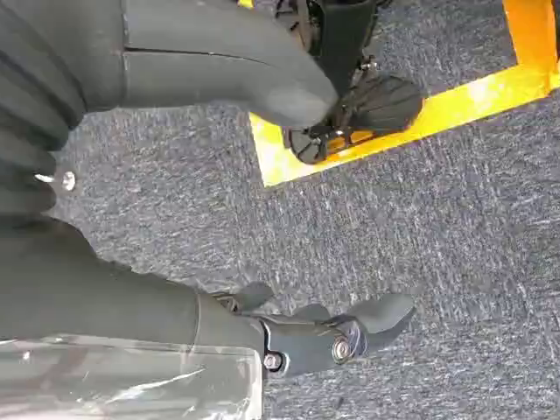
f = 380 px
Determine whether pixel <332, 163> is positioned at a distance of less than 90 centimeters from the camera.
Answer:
Yes.
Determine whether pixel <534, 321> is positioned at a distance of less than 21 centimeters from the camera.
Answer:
No.
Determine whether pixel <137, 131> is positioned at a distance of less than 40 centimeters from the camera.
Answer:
No.
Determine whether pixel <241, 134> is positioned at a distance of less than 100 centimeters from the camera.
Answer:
Yes.
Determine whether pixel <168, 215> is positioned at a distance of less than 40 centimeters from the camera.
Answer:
No.
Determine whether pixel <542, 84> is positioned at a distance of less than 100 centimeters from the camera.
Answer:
Yes.
